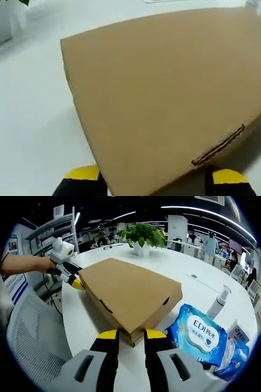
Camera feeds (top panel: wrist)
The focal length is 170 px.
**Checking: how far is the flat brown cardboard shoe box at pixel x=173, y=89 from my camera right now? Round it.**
about 10 cm

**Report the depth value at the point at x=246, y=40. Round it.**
about 13 cm

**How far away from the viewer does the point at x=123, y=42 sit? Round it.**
about 13 cm

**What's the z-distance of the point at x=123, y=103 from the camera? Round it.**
about 10 cm

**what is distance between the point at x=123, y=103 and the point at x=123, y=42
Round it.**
about 6 cm

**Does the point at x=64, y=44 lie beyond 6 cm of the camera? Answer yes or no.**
yes

